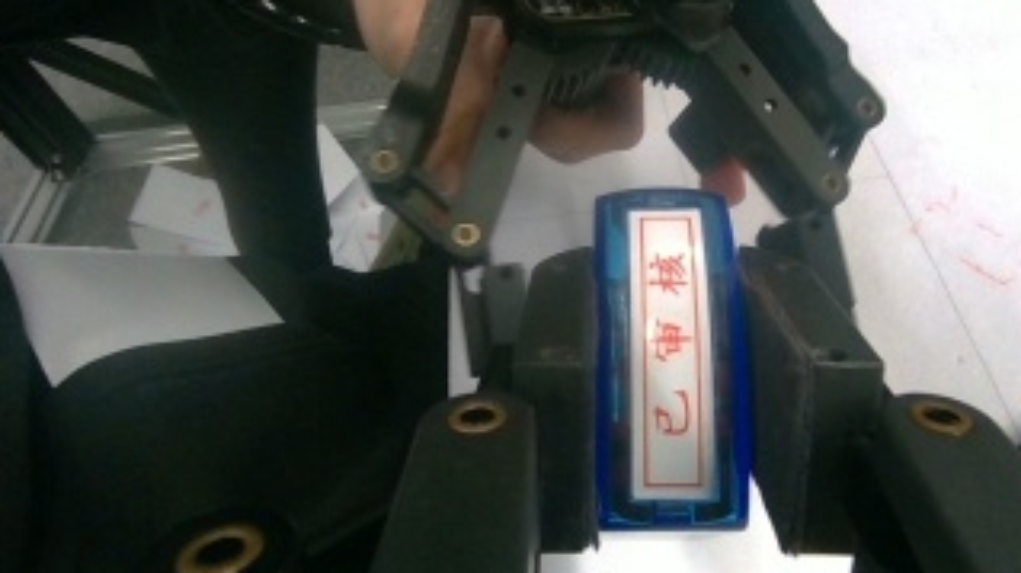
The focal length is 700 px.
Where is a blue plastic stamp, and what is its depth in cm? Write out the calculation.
Location: (673, 443)
Edges: (672, 190), (672, 526)
Size in pixels = 526 - 190 = 336 px
Real size ≈ 4.4 cm
Distance from the camera = focal length * real size / size in pixels = 700 * 4.4 / 336 = 9.2 cm
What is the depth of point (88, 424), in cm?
23.7
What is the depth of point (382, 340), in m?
0.326
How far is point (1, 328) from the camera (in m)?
0.232
